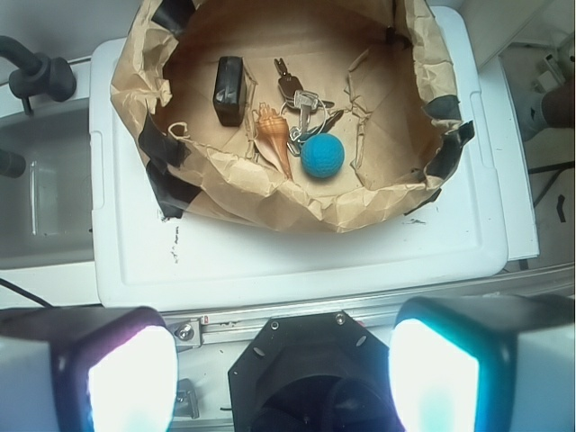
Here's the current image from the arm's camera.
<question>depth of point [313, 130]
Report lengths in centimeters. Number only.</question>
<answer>30.2</answer>
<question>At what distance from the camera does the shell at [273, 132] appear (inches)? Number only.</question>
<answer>11.2</answer>
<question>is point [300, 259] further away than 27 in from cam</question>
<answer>nope</answer>
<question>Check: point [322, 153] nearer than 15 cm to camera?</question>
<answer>nope</answer>
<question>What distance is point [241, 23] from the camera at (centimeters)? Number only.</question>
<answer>31.1</answer>
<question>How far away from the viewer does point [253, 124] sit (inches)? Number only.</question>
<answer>12.0</answer>
